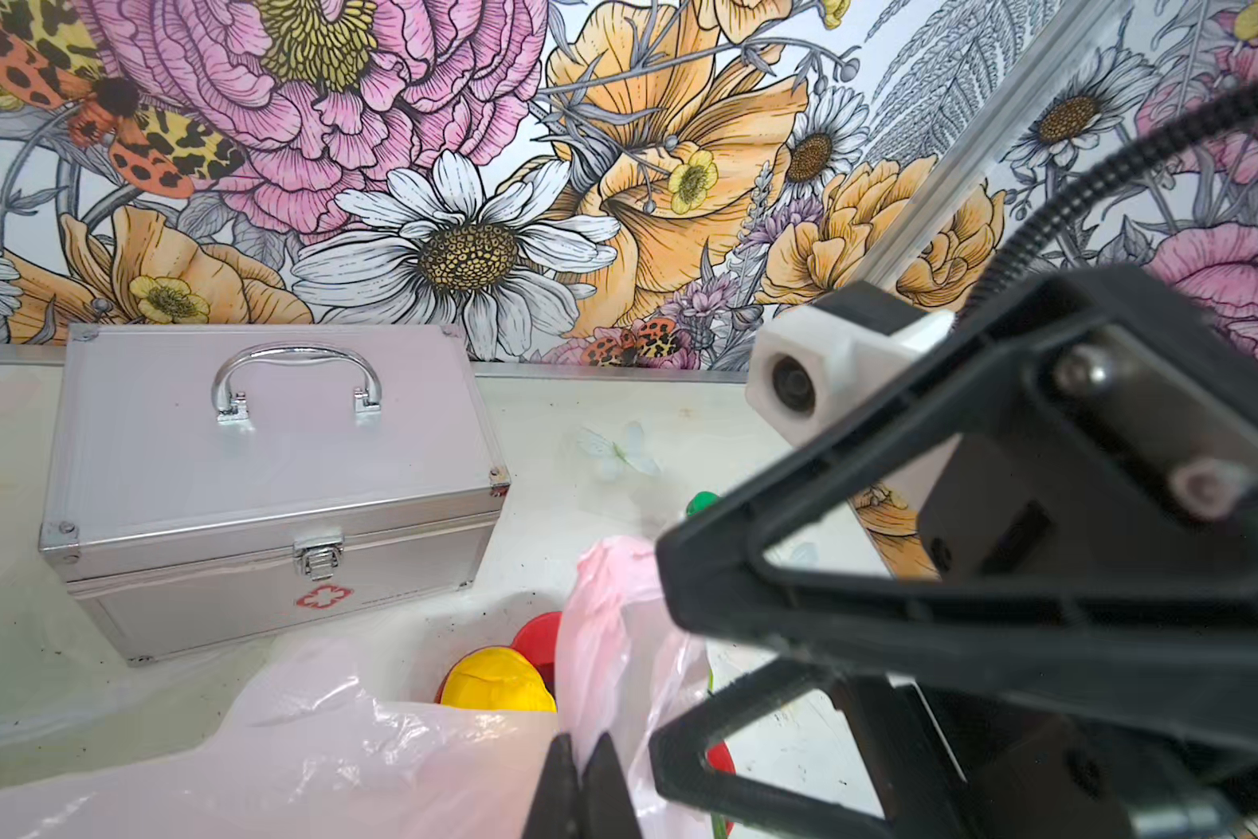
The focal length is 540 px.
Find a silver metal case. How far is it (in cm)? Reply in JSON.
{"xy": [268, 464], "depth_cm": 33.4}
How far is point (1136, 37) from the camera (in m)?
0.543
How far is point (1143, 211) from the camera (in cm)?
55.0
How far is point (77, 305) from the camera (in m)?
0.487
